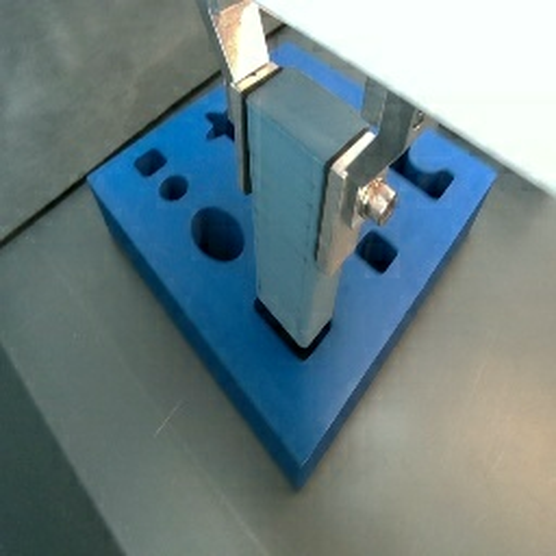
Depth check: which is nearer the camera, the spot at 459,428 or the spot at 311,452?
Between the spot at 459,428 and the spot at 311,452, the one that comes first in depth is the spot at 311,452.

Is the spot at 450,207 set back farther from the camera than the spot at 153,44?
no

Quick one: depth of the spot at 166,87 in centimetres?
The distance from the camera to the spot at 166,87 is 37.9 cm.

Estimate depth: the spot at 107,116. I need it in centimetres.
The distance between the camera and the spot at 107,116 comes out to 34.4 cm.

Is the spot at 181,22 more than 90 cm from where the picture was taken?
no

